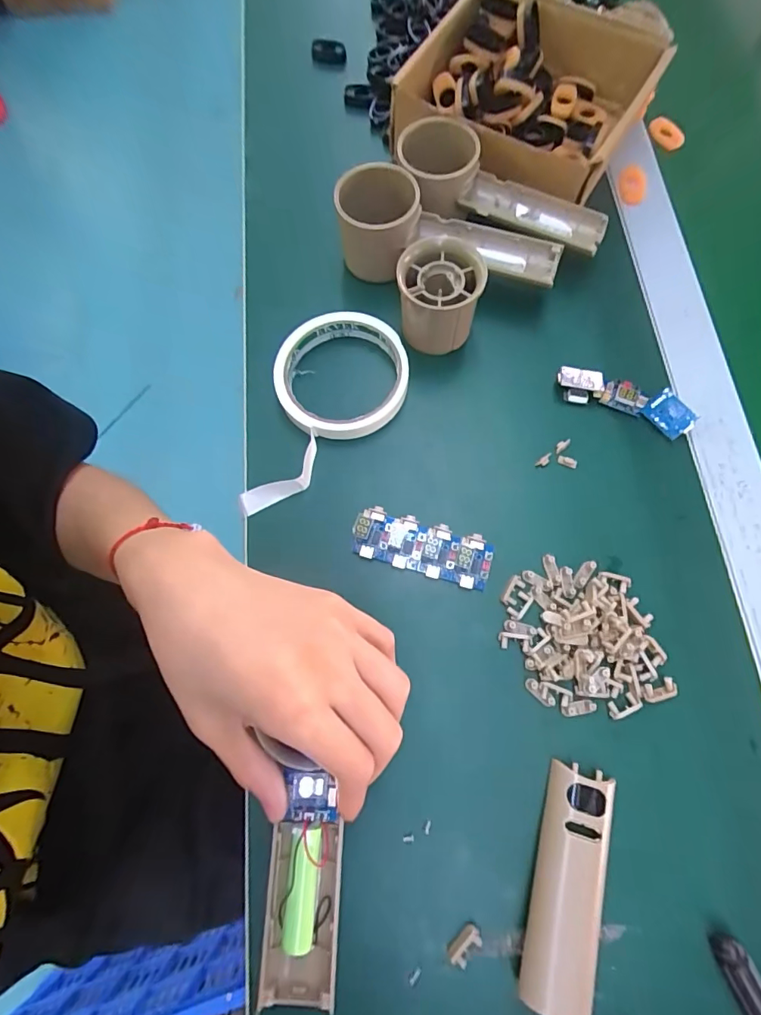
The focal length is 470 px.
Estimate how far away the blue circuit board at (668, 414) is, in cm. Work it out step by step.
Endpoints: (651, 398), (687, 433)
True size ≈ 3.3 cm
Size in pixels = √((687 − 651)² + (433 − 398)²) = 50 px
Depth = focal length × true size ÷ size in pixels = 470 × 3.3 ÷ 50 = 31.0 cm
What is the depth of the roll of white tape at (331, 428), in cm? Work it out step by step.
Endpoints: (240, 496), (409, 361)
True size ≈ 14.7 cm
Size in pixels = √((409 − 240)² + (496 − 361)²) = 216 px
Depth = focal length × true size ÷ size in pixels = 470 × 14.7 ÷ 216 = 32.0 cm
